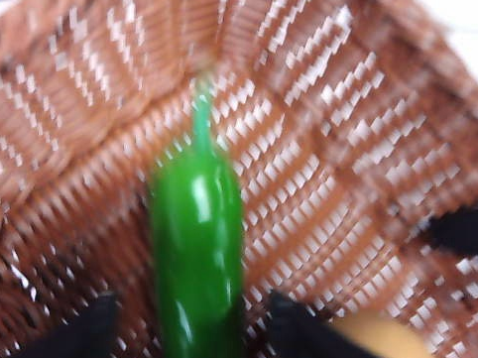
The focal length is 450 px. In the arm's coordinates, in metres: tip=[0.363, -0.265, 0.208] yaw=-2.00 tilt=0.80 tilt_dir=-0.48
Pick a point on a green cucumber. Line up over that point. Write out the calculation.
Green cucumber: pixel (195, 264)
Going straight down, the gripper lands at: (185, 345)
Offset right in the image ≈ 0.004 m
Offset up in the image ≈ 0.033 m
Image right, in the arm's axes = (cos(yaw), sin(yaw)) = (cos(-2.00), sin(-2.00)) = (-0.416, -0.909)
Image up, in the arm's axes = (-sin(yaw), cos(yaw)) = (0.909, -0.416)
Move = offset right × image right + offset up × image up = 0.004 × (-0.416, -0.909) + 0.033 × (0.909, -0.416) = (0.028, -0.017) m
Target = tip + move = (0.363, -0.265) + (0.028, -0.017) = (0.391, -0.282) m
Length of the move = √(0.028² + (-0.017)²) = 0.033 m
Lined up before the move (within 0.02 m)? 0.033 ≥ 0.02, so no
